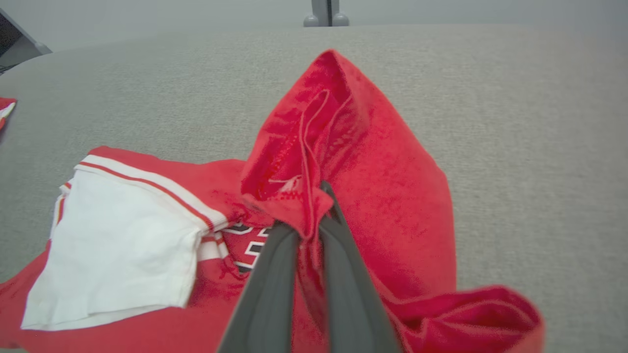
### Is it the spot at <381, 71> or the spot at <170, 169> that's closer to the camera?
The spot at <170, 169>.

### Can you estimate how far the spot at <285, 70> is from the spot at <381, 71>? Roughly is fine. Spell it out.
Four inches.

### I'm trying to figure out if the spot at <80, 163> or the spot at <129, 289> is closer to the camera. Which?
The spot at <129, 289>.

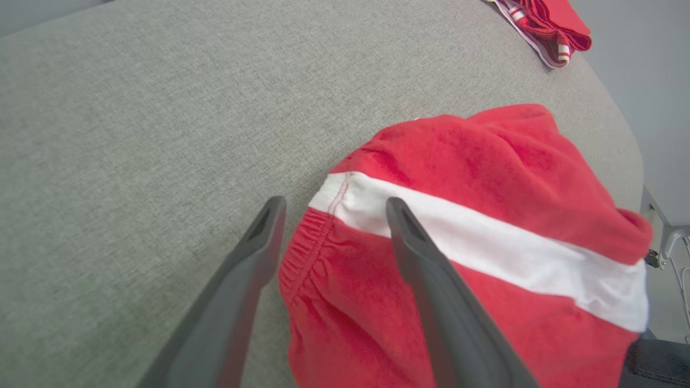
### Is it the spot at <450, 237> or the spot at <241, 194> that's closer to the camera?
The spot at <450, 237>.

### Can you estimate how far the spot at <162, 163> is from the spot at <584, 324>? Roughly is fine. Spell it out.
Eight inches.

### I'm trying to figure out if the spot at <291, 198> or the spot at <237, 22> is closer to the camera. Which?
The spot at <291, 198>.

